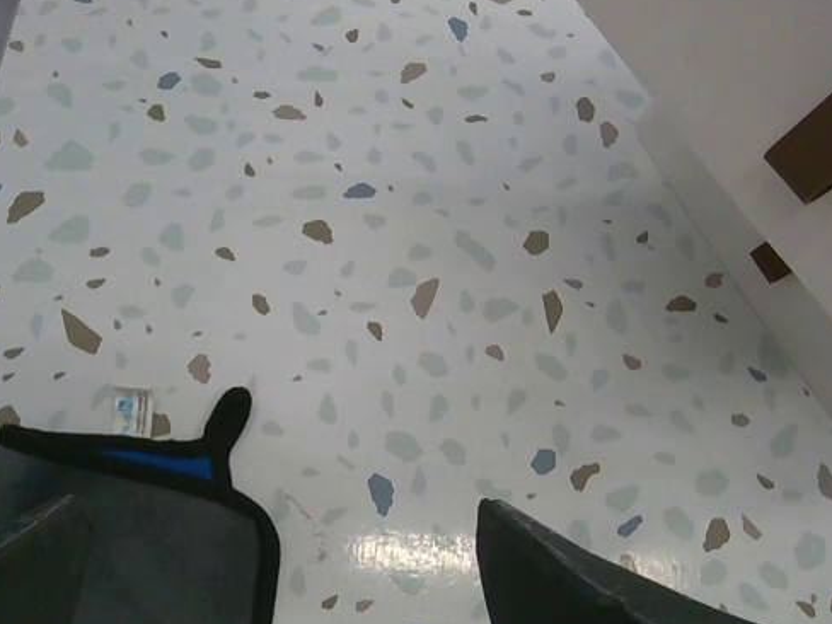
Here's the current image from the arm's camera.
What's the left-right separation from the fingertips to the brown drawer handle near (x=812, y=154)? 15.5 cm to the right.
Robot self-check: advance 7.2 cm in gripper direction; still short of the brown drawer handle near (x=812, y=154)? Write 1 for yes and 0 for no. 1
